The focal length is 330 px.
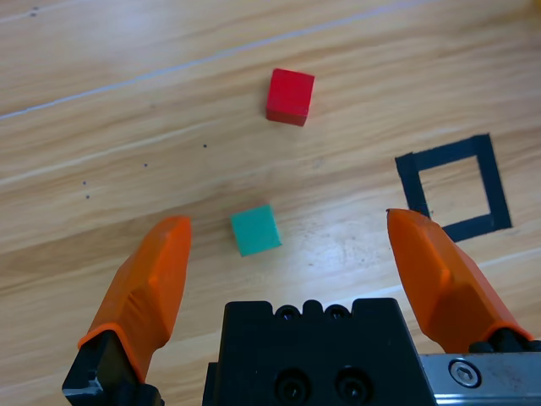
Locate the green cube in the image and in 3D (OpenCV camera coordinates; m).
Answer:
(255, 229), at (-0.013, 0.022, 0.311)

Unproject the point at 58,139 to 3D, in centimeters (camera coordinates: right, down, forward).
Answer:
(-22.8, -7.1, 35.6)

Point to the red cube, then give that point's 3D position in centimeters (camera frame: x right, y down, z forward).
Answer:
[289, 96], at (1.8, -10.2, 30.9)

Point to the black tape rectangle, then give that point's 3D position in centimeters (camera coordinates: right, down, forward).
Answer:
(445, 153), at (18.5, -5.5, 34.6)

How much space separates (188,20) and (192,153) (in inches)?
5.58

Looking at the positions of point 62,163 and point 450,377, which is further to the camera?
point 62,163

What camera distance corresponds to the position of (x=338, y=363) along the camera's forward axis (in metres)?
0.07

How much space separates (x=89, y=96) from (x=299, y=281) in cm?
30.0

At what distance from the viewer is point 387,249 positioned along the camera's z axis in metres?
0.35

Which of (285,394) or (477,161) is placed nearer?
(285,394)

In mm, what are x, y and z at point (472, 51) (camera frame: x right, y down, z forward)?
(212, -162, 344)

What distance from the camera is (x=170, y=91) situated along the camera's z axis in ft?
1.16

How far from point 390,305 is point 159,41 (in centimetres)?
36.8

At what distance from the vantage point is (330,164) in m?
0.35

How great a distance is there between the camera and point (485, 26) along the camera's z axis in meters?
0.34

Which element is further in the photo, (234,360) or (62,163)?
(62,163)

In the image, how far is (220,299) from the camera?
0.35 m

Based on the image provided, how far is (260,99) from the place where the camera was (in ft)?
1.15

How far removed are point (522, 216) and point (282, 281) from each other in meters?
0.26

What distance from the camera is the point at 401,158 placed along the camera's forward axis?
348mm
